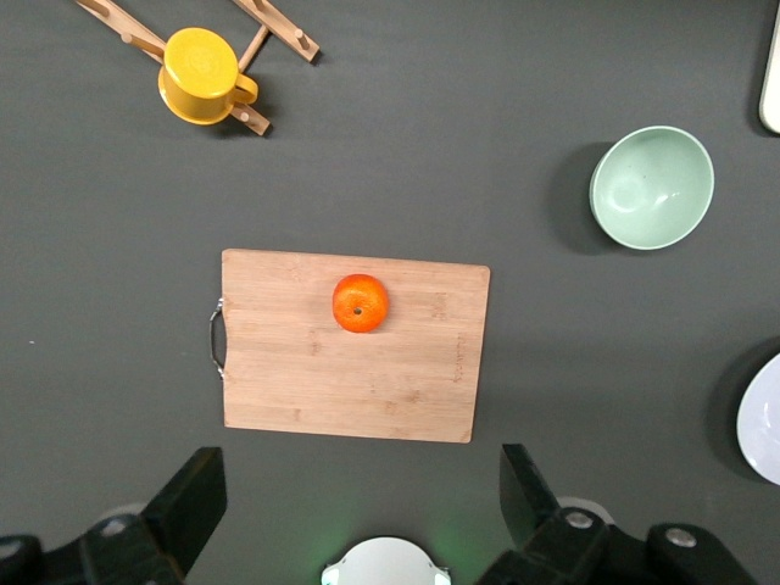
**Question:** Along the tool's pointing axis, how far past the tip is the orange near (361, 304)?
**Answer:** Around 37.3 centimetres forward.

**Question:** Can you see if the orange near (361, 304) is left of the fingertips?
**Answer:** Yes

